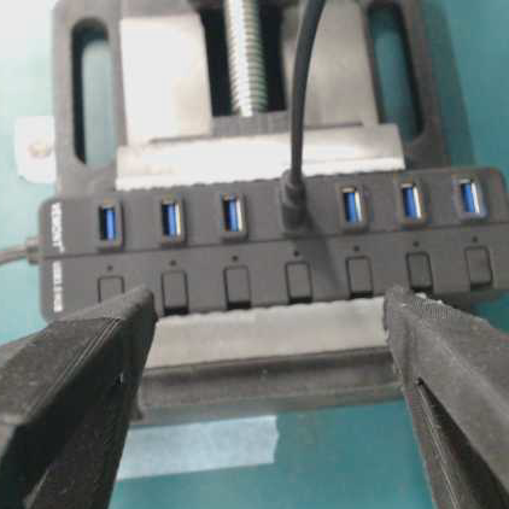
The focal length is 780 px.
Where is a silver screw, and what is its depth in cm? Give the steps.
Location: (255, 81)
Edge pixels: (228, 59), (261, 56)
Apparent span = √((261 − 228)² + (59 − 56)²) = 33 px
Real span ≈ 1.3 cm
Depth = focal length × real span ÷ apparent span = 780 × 1.3 ÷ 33 = 30.7 cm
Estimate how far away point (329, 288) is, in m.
0.27
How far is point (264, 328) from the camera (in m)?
0.26
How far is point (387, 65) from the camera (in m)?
0.35
